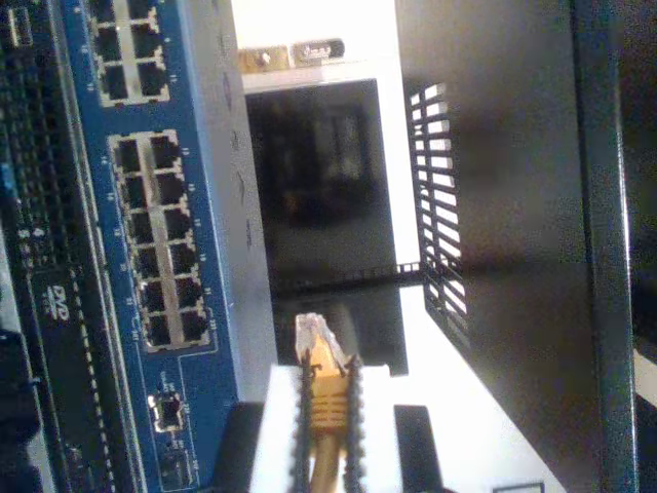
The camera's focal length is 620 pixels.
Estimate depth: the port rows at (162,241). I need it in inches. Reply in plain English.
The port rows at (162,241) sits about 9.8 inches away.
How much distance separates the camera from pixel (60,447)? I need it in inches. Reply in plain English.
9.7 inches.
How far apart, point to point, are the port rows at (162,241) and pixel (587,276)? I need it in inches. Reply in plain English.
About 7.0 inches apart.
Depth to pixel (8,160), please. I need it in inches. Reply in plain English.
Maybe 8.9 inches.
